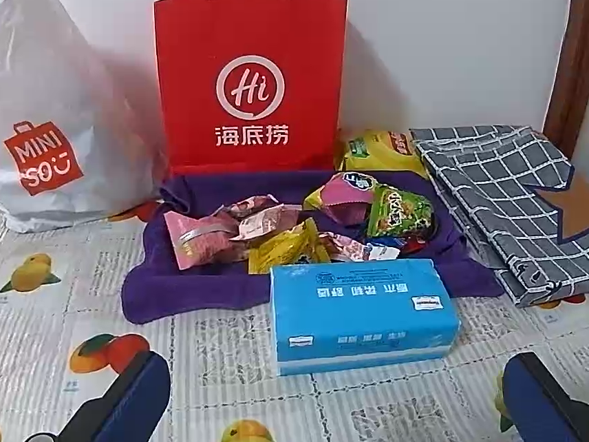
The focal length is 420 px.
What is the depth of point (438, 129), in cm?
65.2
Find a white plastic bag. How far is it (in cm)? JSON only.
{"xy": [42, 131], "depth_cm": 40.0}
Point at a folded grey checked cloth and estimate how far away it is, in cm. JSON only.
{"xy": [523, 200], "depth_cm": 57.6}
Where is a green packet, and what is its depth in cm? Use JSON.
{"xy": [400, 211], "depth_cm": 47.0}
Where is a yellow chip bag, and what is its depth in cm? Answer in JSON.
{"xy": [382, 152], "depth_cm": 61.6}
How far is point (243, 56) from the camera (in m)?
0.47
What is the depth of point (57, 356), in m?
0.33
